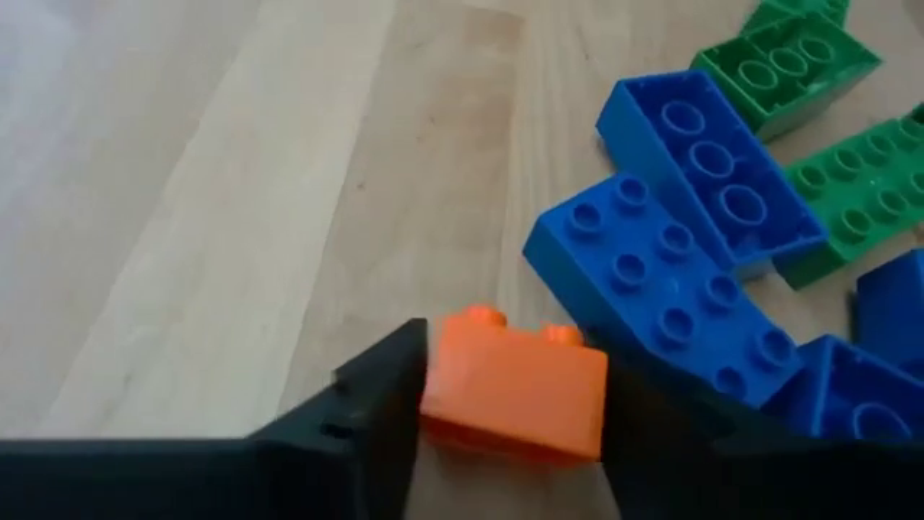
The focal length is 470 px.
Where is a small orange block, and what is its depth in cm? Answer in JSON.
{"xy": [516, 389], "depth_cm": 8.6}
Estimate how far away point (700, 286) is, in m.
0.110
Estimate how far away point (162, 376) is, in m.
0.103
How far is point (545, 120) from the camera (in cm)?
15.5
